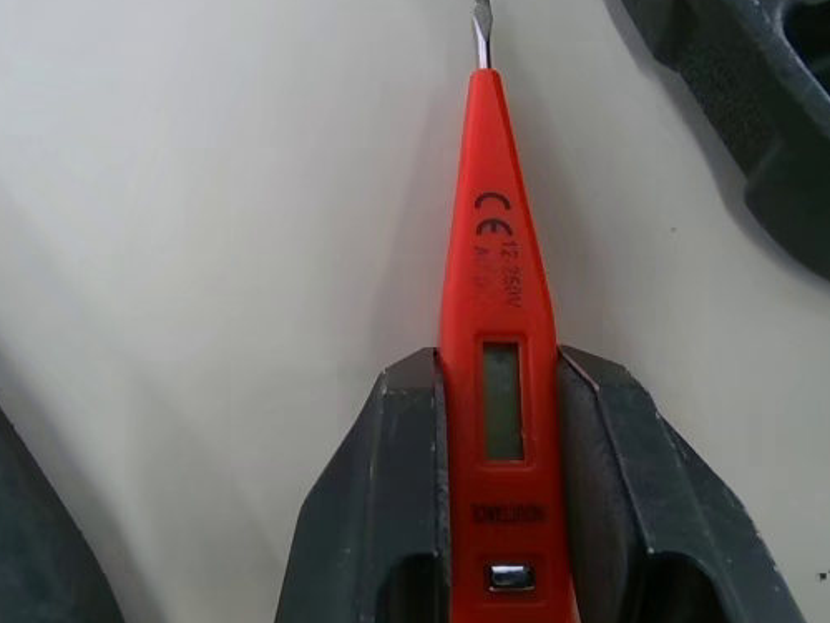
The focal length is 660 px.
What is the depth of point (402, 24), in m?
0.111
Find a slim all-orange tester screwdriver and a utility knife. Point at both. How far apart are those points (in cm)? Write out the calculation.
Slim all-orange tester screwdriver: pixel (490, 316), depth ≈ 8.9 cm
Utility knife: pixel (5, 602), depth ≈ 7.8 cm
Difference in the image plane ≈ 6.9 cm
Depth difference = 8.9 − 7.8 = 1.1 cm
Straight-line distance = √(difference in the image plane² + depth difference²) = √(6.9² + 1.1²) = 7.0 cm
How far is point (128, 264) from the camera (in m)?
0.101
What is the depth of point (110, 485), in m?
0.092
